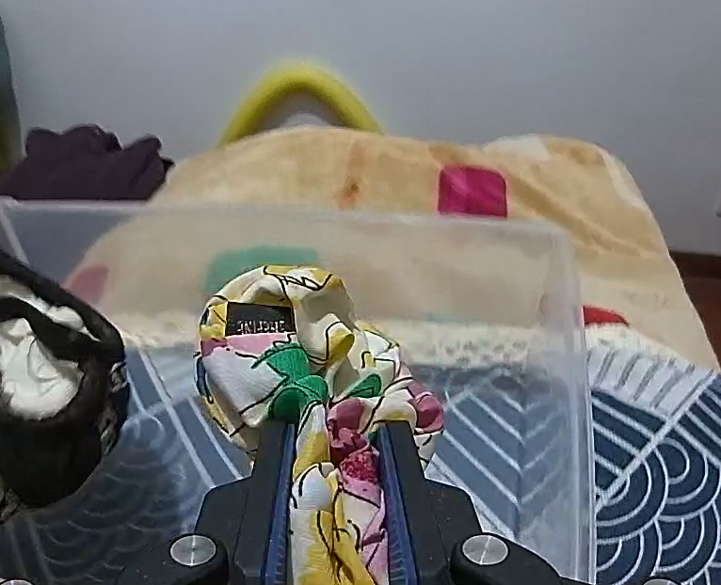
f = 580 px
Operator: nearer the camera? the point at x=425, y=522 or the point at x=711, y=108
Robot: The point at x=425, y=522.
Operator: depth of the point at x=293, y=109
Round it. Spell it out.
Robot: One hundred forty-eight centimetres.
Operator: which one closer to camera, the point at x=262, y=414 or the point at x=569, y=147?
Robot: The point at x=262, y=414.
